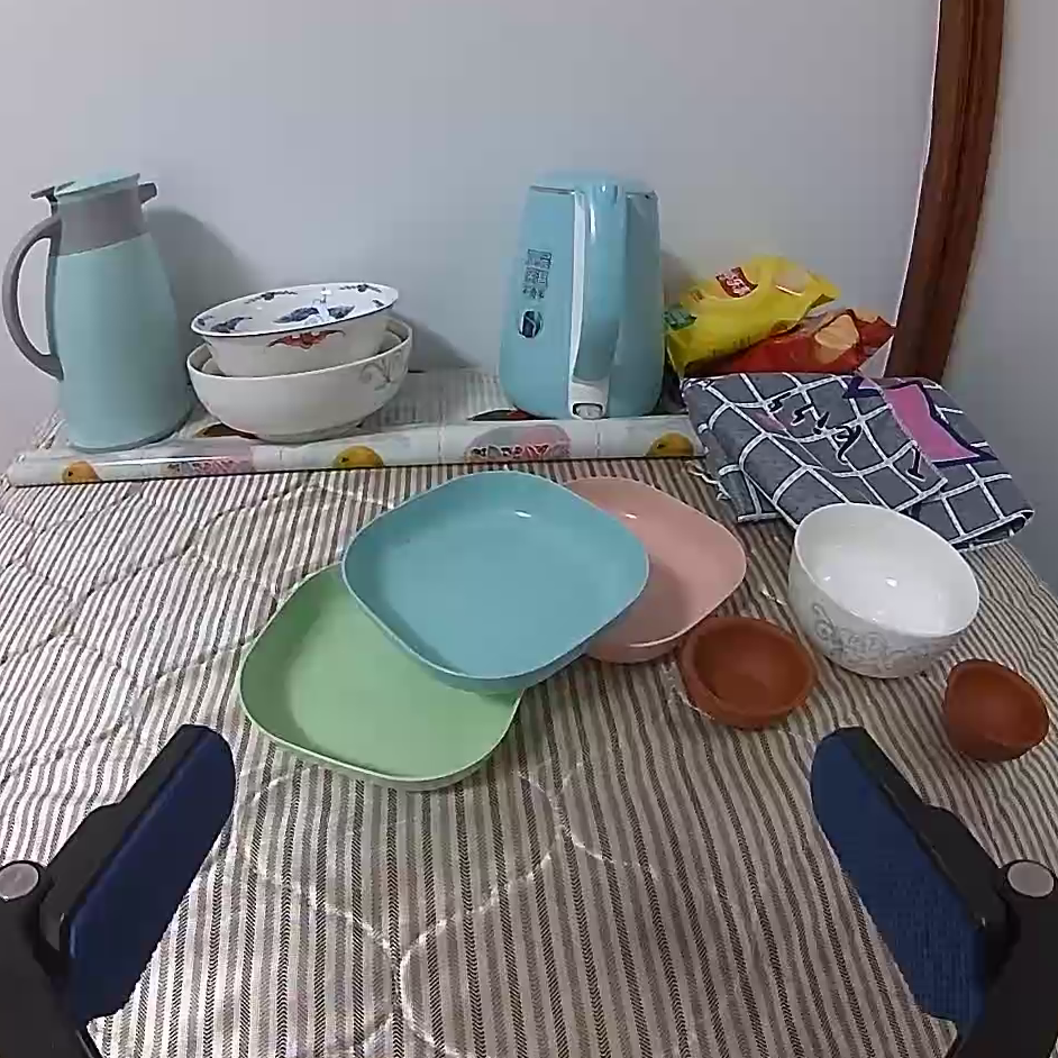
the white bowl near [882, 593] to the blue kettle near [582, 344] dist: 27.2 cm
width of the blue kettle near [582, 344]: 12.9 cm
